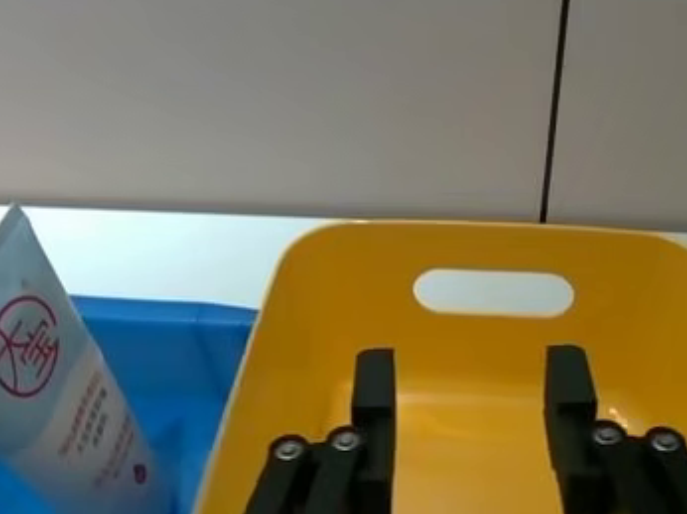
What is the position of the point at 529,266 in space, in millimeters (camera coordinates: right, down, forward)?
(89, 5, 367)

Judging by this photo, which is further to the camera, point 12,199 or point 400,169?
point 12,199

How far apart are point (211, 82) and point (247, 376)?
8.79 inches

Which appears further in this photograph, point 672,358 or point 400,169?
point 400,169

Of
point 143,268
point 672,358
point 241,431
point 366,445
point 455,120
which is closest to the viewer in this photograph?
point 366,445

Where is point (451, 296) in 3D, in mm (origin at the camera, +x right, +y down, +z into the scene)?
(70, 25, 495)

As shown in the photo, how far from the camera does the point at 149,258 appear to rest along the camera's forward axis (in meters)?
0.548

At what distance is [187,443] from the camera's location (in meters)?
0.438

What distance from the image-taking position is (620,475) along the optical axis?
0.454 feet

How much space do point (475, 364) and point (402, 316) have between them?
0.054 meters

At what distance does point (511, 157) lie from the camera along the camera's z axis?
49.1 centimetres

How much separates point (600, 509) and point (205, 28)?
374 millimetres

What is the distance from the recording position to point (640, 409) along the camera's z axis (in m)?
0.402

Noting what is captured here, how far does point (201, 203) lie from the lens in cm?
56.9

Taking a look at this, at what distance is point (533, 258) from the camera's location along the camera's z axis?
36.3 centimetres

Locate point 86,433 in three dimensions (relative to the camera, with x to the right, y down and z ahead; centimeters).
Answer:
(-10.6, 7.4, 33.5)

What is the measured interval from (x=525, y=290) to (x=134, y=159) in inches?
10.82

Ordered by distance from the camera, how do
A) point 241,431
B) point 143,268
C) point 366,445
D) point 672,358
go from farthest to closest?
point 143,268, point 672,358, point 241,431, point 366,445

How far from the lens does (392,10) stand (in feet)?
1.371

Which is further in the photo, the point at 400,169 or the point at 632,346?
the point at 400,169

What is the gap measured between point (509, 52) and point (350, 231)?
147 mm

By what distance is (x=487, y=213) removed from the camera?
0.536m

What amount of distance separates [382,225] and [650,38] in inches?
7.20
